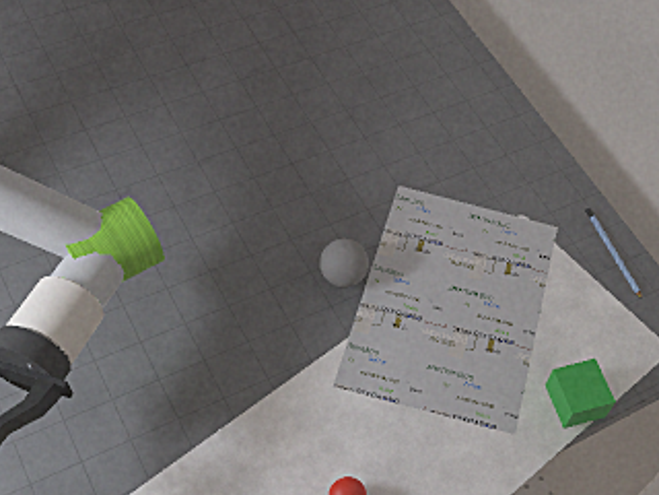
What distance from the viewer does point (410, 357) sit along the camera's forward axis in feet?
3.41

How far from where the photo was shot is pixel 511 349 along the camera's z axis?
1049 mm

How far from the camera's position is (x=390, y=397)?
101.2 cm

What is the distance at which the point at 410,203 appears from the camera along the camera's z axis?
1.17m

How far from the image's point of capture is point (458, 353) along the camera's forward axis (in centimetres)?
104.4

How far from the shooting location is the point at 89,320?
88.5 centimetres

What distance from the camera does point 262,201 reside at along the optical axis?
116.3 centimetres
